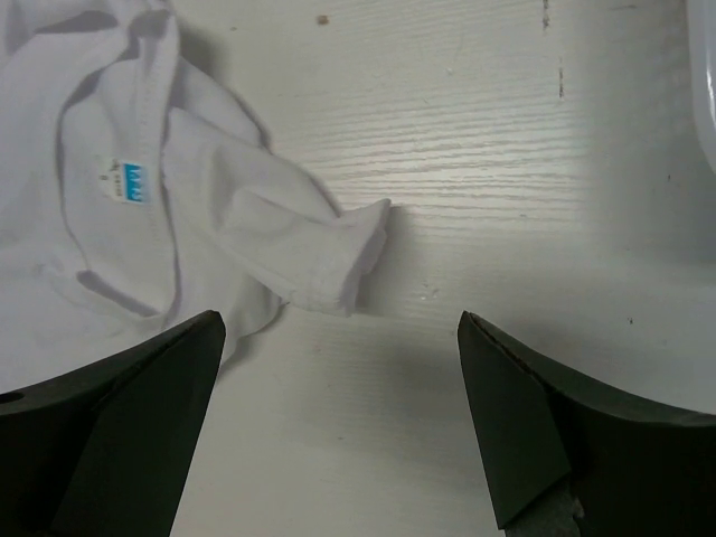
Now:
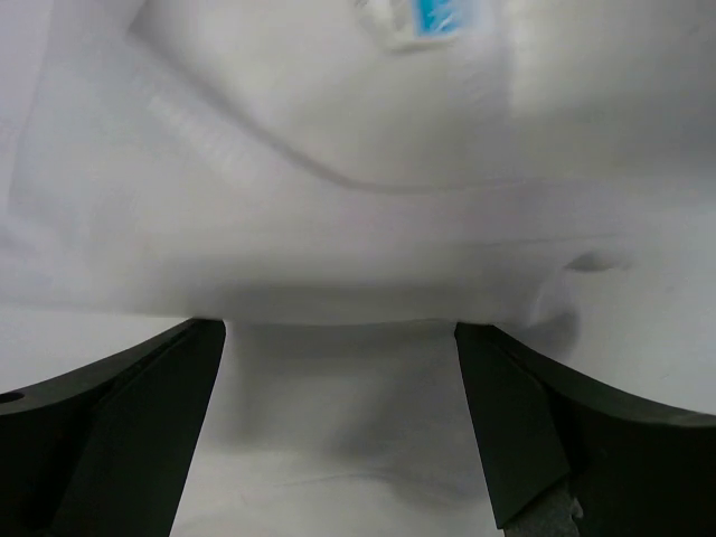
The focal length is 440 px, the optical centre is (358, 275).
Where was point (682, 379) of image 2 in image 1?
hidden
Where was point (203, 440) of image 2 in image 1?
[313, 409]
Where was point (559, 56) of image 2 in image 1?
[584, 183]
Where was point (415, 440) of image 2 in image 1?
[466, 434]
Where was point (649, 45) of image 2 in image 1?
[640, 182]
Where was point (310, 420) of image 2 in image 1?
[392, 405]
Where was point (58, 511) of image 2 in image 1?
on the gripper
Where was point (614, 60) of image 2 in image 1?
[619, 189]
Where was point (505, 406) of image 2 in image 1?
on the gripper
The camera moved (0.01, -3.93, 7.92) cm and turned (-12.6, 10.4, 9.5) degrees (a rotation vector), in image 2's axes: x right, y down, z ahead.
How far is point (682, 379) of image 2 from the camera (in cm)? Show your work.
Match in image 1: hidden, so can't triangulate
Depth: about 14.7 cm
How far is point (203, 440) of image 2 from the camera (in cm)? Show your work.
Match in image 1: (313, 409)
Lens distortion: small
With the camera's turn undone = (313, 409) rotated by (12.6, -10.4, -9.5) degrees = (249, 323)
Shift in y = 323 - 440 = -117 px
Pixels from centre = 323 - 275 = 48 px
Depth = (focal length * move down - pixels from centre * move ahead) / shift = (440 * (-3.93) - 48 * 7.92) / (-117) = (-1729.2 - 380.16) / (-117) = -2109.36 / (-117) = 18.0 cm
